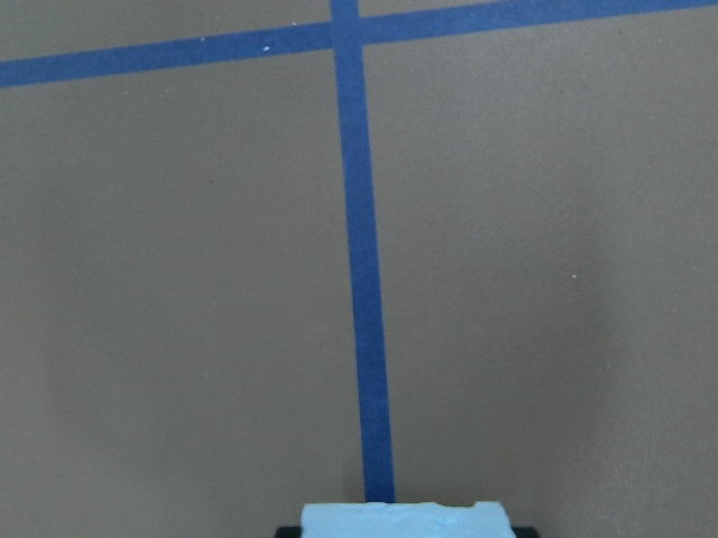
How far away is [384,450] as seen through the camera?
0.570 feet

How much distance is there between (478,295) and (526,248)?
23 millimetres

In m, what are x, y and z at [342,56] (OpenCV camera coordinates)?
(-0.006, -0.074, 0.181)

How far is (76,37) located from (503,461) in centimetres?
21.3

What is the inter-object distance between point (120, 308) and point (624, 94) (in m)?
0.19

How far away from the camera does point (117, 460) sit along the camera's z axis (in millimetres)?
181

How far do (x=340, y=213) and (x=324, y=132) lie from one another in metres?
0.03

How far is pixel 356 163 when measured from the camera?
17.9 cm

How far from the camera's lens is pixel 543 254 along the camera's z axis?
6.80 inches

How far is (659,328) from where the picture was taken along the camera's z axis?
0.553 ft

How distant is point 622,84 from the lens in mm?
173

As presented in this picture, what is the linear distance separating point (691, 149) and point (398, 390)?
12.6 centimetres

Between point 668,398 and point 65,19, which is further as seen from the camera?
point 65,19

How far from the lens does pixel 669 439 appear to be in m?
0.17

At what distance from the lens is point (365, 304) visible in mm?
177

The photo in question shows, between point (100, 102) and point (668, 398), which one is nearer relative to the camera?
point (668, 398)

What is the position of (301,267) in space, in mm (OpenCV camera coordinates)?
(-20, 0, 179)

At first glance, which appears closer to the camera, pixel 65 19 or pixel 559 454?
pixel 559 454

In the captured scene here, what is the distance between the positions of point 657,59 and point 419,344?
125 mm

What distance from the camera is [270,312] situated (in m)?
0.18

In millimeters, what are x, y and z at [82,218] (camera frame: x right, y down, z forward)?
(-100, -18, 187)
